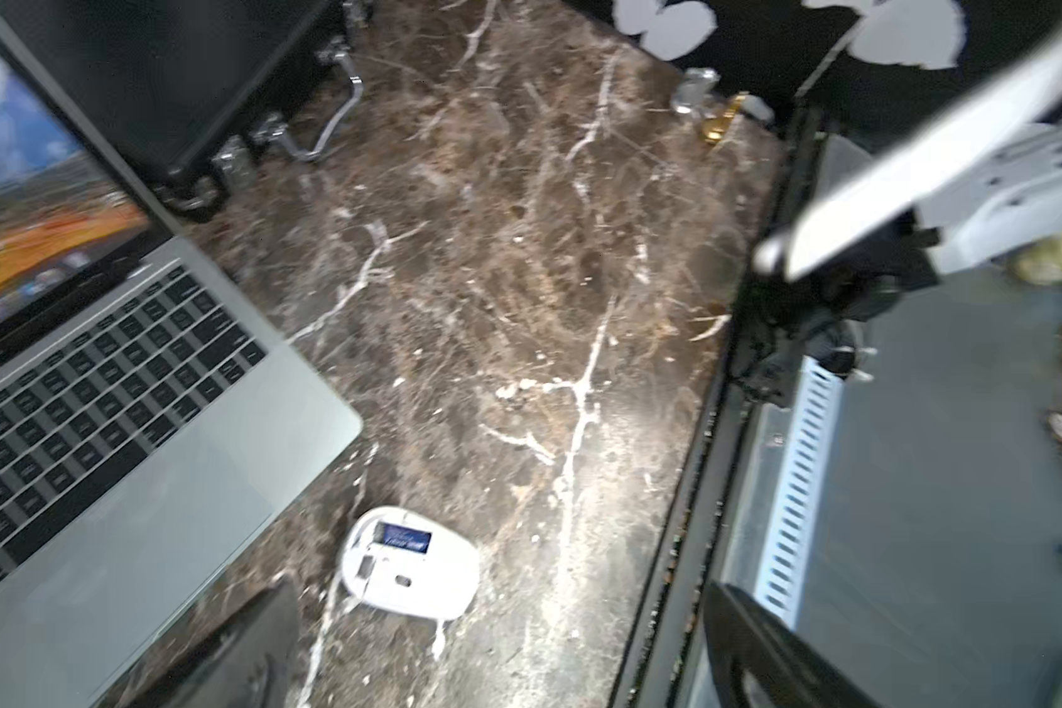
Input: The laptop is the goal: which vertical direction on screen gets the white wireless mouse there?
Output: up
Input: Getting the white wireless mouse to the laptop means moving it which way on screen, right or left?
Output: left
